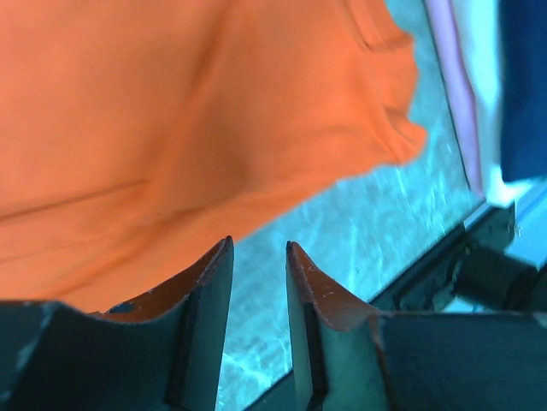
### To push the magenta cloth at [460, 94] off the nearer of the photo's left and right edges, which side of it do I poke, right or left?
a) left
b) right
a)

### If the photo were rotated 180 degrees, which side would the magenta cloth at [460, 94] end up on, left or right?
a) left
b) right
a)

